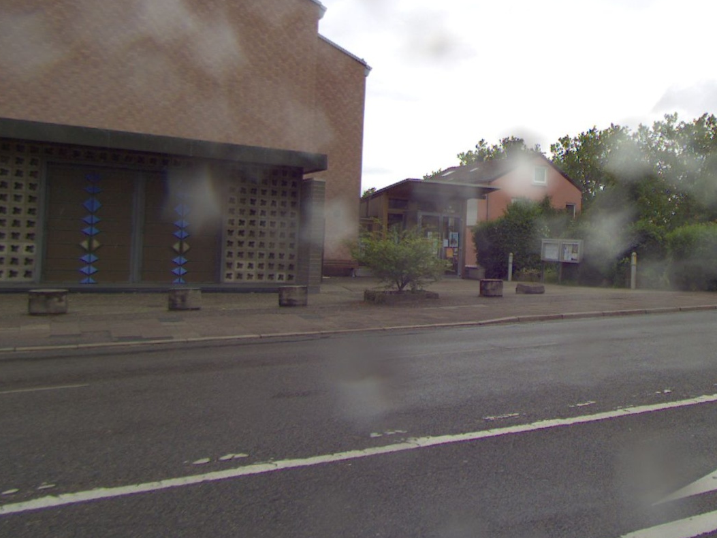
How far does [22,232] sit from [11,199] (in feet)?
2.75

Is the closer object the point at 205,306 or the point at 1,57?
the point at 205,306

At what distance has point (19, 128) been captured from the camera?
56.6 ft

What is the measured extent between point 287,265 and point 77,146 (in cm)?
632

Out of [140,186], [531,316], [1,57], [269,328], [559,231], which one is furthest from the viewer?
[559,231]

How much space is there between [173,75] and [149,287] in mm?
8023

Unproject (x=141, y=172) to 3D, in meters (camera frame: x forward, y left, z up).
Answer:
(19.54, 5.80, 2.56)

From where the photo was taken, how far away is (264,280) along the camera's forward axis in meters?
20.5

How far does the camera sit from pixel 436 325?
12.0 meters

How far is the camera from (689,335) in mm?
9563

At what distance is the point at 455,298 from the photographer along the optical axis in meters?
15.7

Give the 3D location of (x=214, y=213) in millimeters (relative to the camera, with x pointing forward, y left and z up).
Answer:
(20389, 4045, 1564)

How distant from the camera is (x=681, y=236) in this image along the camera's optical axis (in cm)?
2033

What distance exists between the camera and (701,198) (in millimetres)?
43170

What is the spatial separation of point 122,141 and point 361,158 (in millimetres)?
12143

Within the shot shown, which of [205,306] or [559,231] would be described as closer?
[205,306]

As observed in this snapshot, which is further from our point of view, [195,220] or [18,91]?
[18,91]

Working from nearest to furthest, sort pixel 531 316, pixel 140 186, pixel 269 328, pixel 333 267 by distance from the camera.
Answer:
pixel 269 328 → pixel 531 316 → pixel 140 186 → pixel 333 267

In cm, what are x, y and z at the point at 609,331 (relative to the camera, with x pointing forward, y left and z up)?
(1060, -412, -100)

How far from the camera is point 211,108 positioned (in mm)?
23624

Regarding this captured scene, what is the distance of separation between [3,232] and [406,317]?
36.3 feet

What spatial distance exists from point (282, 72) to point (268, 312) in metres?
13.6

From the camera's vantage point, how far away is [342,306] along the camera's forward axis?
1434cm
